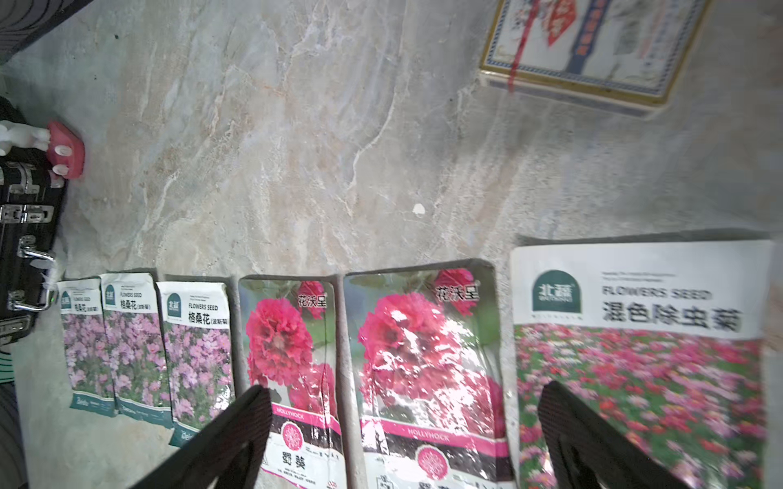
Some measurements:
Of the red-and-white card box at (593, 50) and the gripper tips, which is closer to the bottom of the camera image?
The gripper tips
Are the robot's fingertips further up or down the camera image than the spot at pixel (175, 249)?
Down
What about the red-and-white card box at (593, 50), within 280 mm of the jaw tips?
Yes
